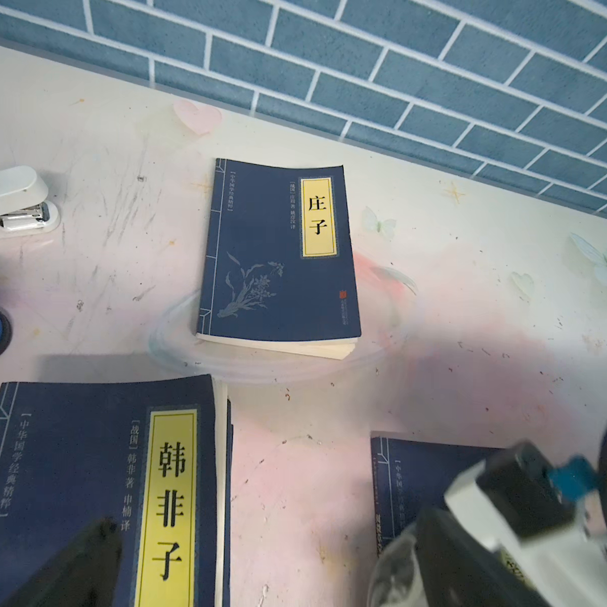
(1) Which side of the blue book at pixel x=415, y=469 would you tap to send it away from the middle of the picture, left or right?
Solution: Left.
(2) Would the white stapler sit on the left once the photo is rotated through 180 degrees?
Solution: No.
(3) Would cropping away the left half of this picture keep the white stapler in view?
Solution: No.
(4) If the gripper moved a little to the right in this view, would it get closer to the blue book?
Solution: Yes.
(5) If this photo were rotated 180 degrees, which would then sit nearer the top edge, the white stapler or the blue book?
Solution: The blue book.
